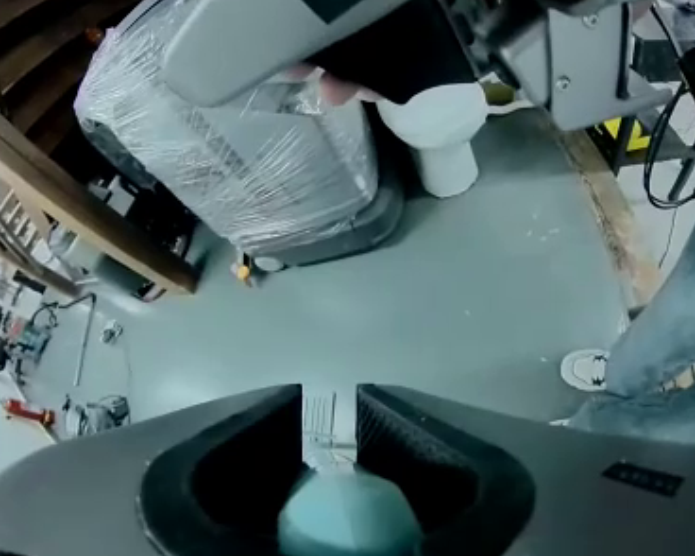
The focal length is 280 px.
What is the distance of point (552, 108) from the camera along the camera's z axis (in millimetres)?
84

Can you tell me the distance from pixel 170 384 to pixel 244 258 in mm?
767

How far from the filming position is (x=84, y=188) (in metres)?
0.934

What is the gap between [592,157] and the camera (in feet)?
3.128

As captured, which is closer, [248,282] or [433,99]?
[433,99]

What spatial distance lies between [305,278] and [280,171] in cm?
55.5

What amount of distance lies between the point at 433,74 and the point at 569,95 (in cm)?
5.8

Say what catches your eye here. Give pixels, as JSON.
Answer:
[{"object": "mop handle", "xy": [346, 519]}]

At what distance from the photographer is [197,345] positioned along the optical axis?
4.368 ft

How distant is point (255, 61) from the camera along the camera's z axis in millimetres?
58

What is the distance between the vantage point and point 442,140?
83.5 centimetres

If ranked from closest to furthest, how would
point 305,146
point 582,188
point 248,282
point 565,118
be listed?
point 565,118, point 305,146, point 582,188, point 248,282

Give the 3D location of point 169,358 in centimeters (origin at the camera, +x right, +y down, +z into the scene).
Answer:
(-95.4, 45.1, 137.0)

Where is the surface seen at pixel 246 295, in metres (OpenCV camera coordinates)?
(-0.492, 0.092, 1.346)

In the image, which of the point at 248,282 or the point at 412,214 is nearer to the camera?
the point at 412,214

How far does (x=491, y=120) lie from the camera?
1.253m

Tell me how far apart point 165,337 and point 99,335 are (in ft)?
3.166

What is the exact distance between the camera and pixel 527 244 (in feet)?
3.069
